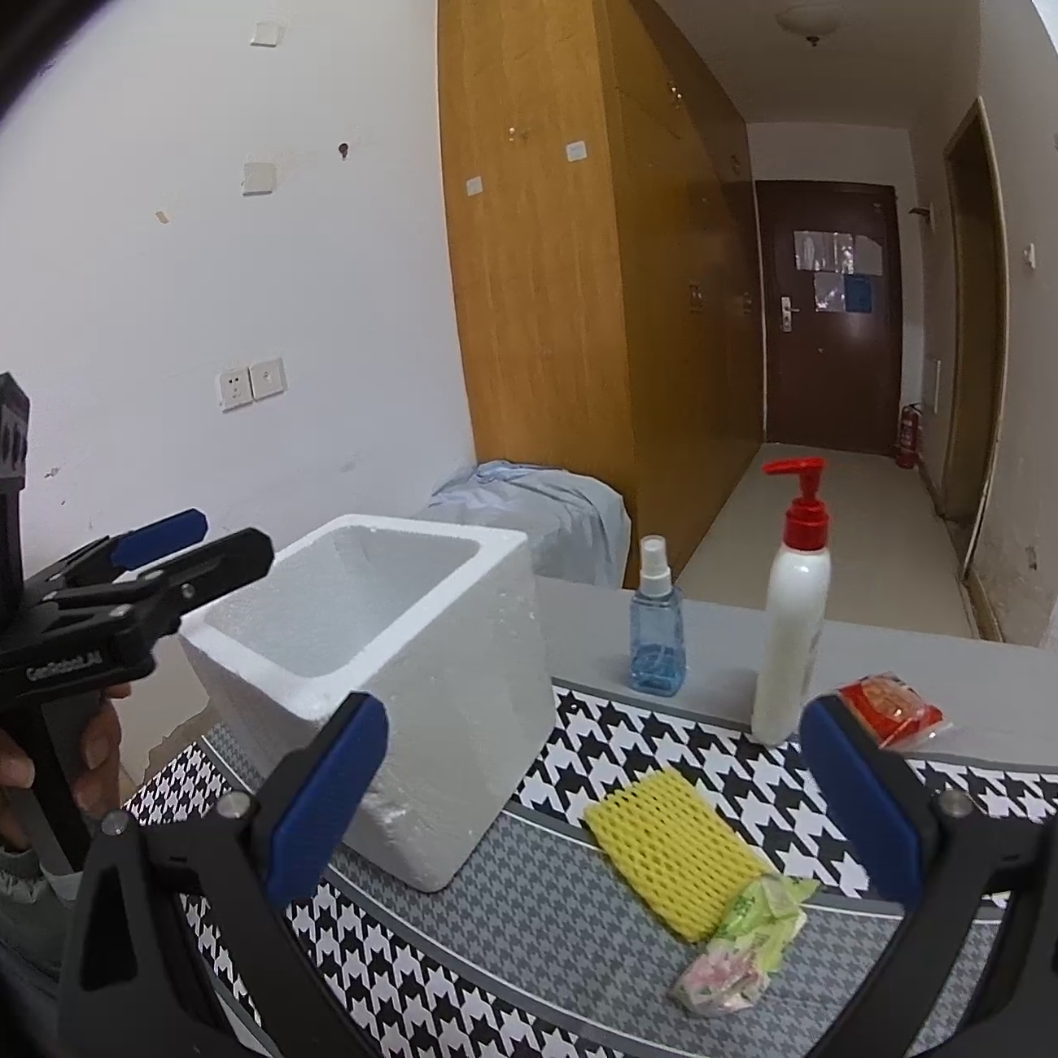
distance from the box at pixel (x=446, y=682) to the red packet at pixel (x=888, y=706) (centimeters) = 30.1
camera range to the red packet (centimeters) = 30.6
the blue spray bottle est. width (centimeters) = 3.9
